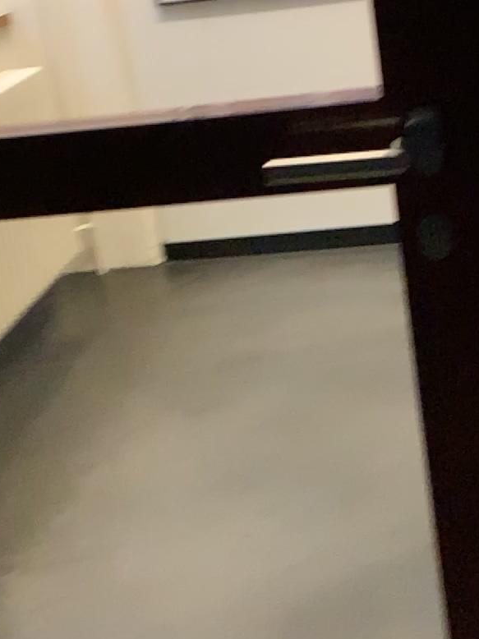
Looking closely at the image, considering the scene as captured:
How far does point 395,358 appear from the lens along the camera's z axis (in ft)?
11.1

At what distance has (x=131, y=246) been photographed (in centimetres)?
443

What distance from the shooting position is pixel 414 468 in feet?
9.19

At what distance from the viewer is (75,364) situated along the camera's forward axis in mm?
3639

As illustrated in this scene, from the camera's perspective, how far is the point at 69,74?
13.5 ft

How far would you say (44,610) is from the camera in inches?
100

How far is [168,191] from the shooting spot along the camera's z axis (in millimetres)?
1356

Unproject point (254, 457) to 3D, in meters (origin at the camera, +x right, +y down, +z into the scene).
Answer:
(0.03, 0.31, 3.00)

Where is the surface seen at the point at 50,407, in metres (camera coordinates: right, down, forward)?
(-0.49, 0.23, 3.42)

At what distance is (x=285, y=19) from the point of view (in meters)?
3.95

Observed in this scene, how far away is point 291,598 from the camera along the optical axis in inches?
96.6
